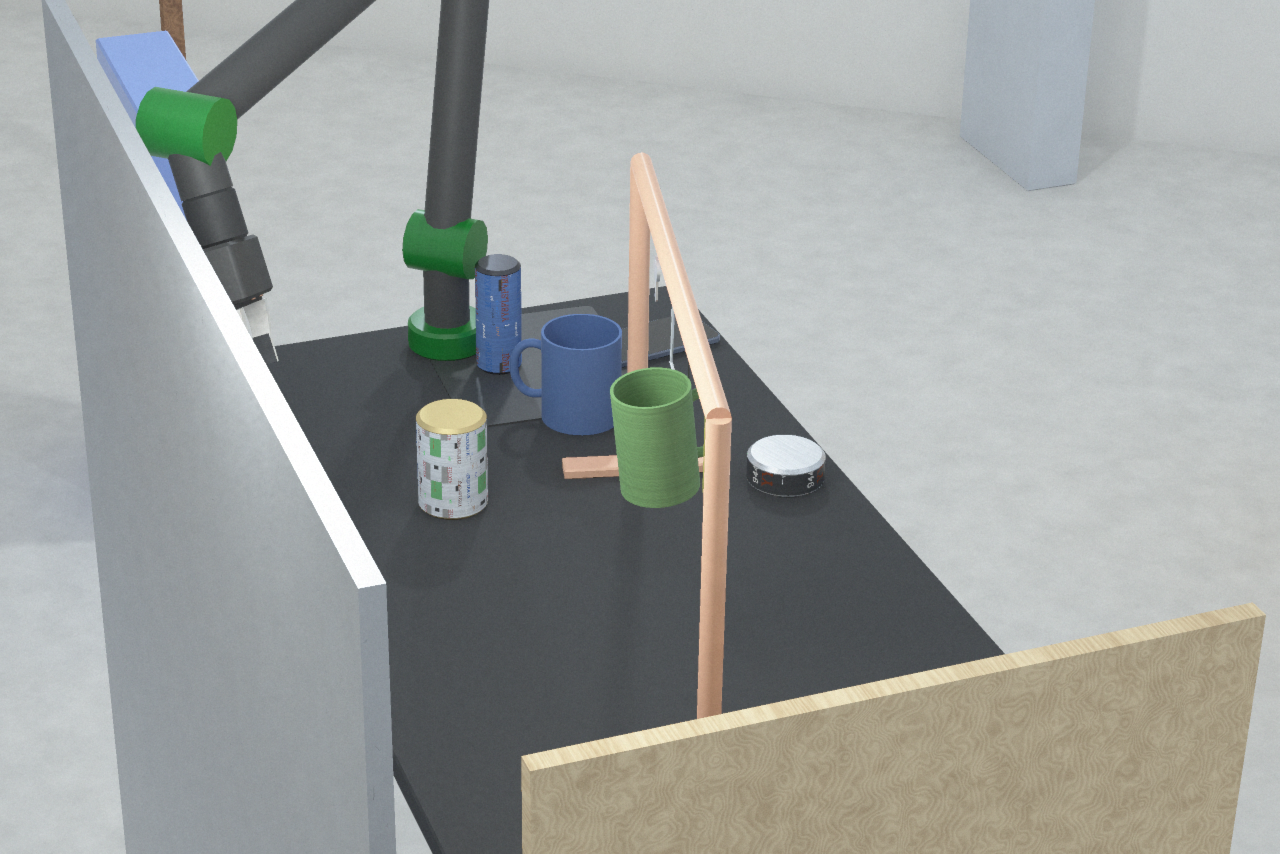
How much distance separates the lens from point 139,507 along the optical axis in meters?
2.793

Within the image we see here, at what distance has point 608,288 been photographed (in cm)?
526.5

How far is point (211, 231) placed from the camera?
267.3cm

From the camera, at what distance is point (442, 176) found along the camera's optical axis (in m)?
3.050

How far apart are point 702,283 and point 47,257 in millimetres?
1321

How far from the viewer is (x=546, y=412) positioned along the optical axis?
9.789 ft

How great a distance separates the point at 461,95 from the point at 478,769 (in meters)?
0.915

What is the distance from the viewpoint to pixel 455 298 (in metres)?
3.106

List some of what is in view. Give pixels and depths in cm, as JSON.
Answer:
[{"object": "can", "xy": [497, 312], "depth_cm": 305.3}]

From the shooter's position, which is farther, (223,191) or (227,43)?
(227,43)

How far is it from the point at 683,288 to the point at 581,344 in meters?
0.574

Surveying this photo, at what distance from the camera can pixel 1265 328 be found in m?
5.152

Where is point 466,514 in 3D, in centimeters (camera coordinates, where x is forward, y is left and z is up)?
(280.8, 18.3, -9.2)

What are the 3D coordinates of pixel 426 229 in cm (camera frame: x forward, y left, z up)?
(307.1, 24.7, 22.8)

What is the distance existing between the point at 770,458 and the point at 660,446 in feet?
1.522

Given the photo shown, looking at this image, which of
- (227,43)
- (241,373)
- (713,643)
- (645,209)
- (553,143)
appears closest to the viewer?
(241,373)

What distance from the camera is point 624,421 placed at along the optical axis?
2.417 m

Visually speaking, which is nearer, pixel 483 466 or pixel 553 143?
pixel 483 466
